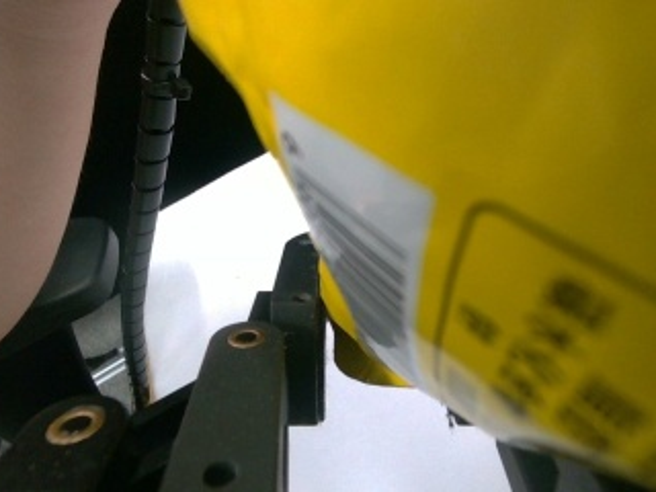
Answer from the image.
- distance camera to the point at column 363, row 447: 20.0 cm.
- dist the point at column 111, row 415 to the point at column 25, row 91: 11.3 cm.
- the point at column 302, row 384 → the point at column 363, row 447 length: 13.6 cm.
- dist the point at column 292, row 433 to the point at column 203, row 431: 17.4 cm.
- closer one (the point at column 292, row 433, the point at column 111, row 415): The point at column 111, row 415.
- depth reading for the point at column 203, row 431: 5.7 cm.
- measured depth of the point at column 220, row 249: 33.5 cm.
